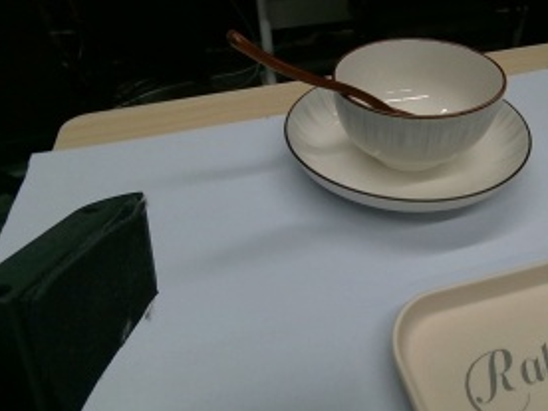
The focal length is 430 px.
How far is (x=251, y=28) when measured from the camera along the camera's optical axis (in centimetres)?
191.8

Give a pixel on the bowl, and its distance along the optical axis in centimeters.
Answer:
(419, 94), 32.2 centimeters

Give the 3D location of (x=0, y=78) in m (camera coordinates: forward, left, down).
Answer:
(1.345, 0.780, -0.368)

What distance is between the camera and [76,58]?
1.692 metres

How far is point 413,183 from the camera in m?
0.296

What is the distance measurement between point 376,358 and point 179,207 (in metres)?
0.175

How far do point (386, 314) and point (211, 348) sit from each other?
0.095 m

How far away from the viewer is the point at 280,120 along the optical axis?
0.395 m

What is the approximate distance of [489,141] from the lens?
12.19 inches

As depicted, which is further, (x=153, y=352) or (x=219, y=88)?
(x=219, y=88)

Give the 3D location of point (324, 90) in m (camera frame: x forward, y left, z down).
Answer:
(0.363, -0.044, -0.098)

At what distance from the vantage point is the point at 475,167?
29.6cm

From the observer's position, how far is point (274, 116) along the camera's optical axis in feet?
1.314

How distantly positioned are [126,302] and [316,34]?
208.6cm

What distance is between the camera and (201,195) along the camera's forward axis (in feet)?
1.066

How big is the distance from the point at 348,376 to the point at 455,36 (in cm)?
113.2

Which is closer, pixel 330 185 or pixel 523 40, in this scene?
pixel 330 185

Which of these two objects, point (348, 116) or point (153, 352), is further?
point (348, 116)
